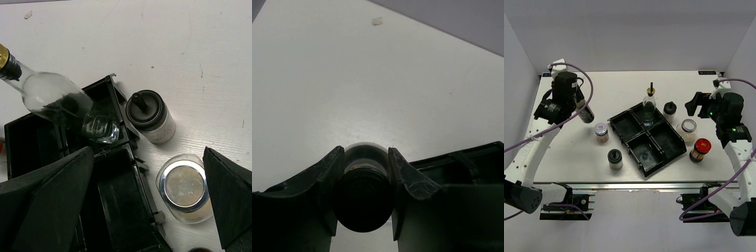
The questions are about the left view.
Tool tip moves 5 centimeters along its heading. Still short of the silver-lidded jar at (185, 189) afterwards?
No
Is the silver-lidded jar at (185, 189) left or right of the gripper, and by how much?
Right by 4.4 centimeters
